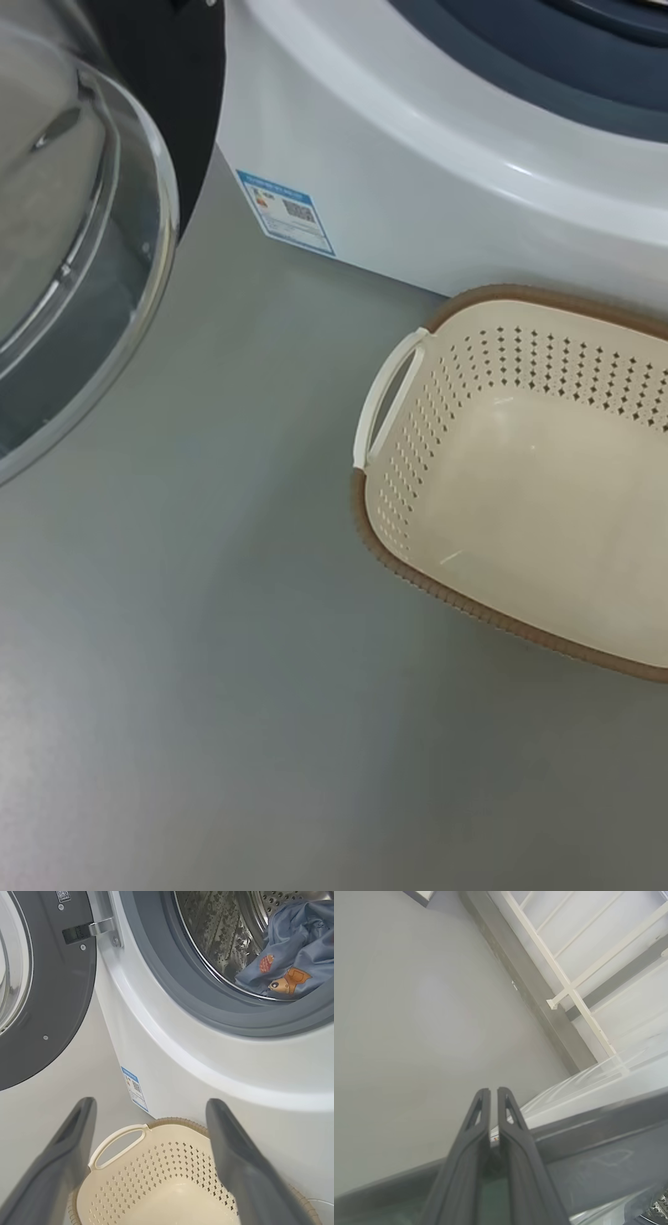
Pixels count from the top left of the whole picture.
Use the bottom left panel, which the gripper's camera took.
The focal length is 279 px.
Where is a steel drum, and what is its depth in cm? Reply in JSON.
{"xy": [234, 908], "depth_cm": 60.3}
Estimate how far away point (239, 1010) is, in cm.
33.5
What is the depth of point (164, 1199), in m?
0.523
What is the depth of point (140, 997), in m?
0.475
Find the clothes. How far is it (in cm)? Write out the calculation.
Position in the image: (301, 948)
Edge pixels: (274, 998), (333, 899)
Apparent span = sqrt((333 - 274)^2 + (998 - 899)^2) = 115 px
Real span: about 13.3 cm
Distance = focal length * real span / apparent span = 279 * 13.3 / 115 = 32.3 cm
